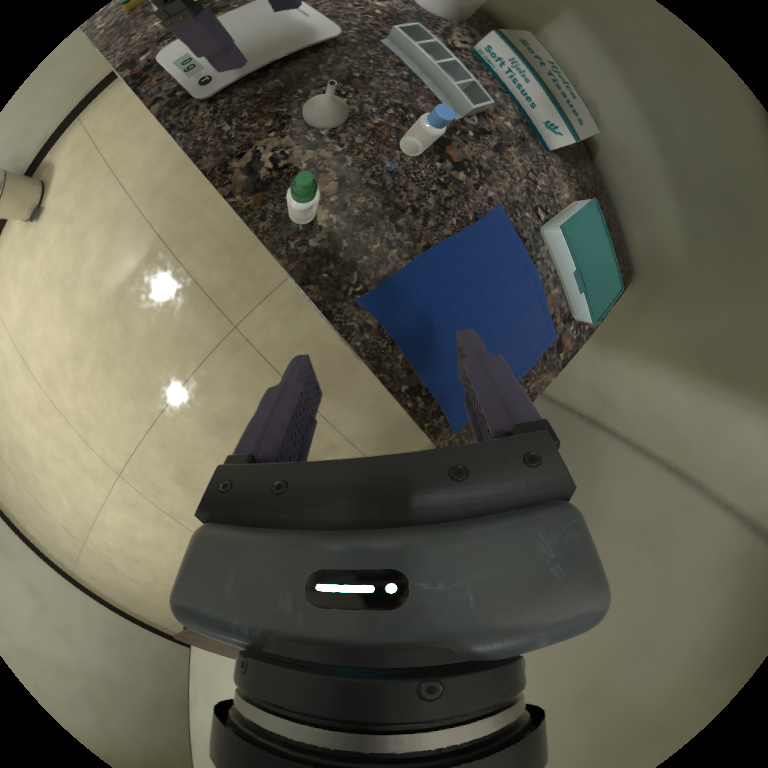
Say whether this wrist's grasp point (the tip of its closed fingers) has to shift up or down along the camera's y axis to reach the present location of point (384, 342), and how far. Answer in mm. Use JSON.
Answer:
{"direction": "up", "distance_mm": 40}

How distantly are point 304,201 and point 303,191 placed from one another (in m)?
0.018

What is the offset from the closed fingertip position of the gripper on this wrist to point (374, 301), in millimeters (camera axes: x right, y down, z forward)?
(-12, -86, 169)

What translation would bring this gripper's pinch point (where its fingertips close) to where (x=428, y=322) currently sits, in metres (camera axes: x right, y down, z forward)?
(0.056, -0.067, 0.198)

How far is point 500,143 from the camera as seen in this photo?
0.954 feet

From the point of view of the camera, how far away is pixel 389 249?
1.018ft

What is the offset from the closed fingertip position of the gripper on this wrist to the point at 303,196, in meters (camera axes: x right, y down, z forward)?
(-0.067, -0.143, 0.038)

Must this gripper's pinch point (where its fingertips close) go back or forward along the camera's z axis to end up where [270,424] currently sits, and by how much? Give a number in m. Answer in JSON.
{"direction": "back", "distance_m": 0.050}

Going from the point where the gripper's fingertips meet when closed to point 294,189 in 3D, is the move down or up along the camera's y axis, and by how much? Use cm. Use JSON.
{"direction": "up", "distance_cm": 14.7}

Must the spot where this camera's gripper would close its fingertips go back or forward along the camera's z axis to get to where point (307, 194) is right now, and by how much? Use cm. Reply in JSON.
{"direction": "forward", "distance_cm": 3.7}

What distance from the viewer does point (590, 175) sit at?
34.6cm

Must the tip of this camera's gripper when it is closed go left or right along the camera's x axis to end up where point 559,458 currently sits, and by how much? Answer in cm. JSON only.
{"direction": "right", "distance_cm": 4.0}

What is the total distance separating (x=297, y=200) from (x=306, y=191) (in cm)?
1.9

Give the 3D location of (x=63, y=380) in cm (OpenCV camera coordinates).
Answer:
(-173.8, -1.9, 81.8)

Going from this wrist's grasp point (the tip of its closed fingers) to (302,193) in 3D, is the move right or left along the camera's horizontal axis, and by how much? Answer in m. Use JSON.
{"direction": "left", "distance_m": 0.066}

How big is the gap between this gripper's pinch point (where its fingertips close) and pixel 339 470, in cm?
9.3

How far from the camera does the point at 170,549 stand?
132.4cm

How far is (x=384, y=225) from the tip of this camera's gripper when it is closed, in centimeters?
22.8

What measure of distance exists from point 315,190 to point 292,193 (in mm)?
19

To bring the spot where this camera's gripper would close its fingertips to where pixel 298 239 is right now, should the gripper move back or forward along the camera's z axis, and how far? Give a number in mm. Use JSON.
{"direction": "forward", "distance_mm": 124}
